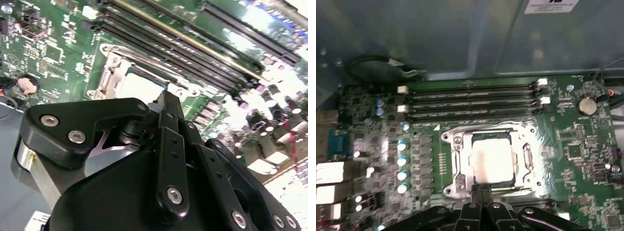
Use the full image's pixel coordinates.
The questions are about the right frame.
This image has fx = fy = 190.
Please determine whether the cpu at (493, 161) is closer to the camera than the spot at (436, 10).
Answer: No
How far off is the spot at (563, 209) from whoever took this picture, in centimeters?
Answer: Approx. 18.2 centimeters
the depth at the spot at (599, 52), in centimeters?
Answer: Approx. 18.0 centimeters
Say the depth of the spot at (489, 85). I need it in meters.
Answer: Approx. 0.217 meters
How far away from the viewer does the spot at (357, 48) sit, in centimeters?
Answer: Approx. 14.7 centimeters
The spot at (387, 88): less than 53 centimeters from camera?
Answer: Yes
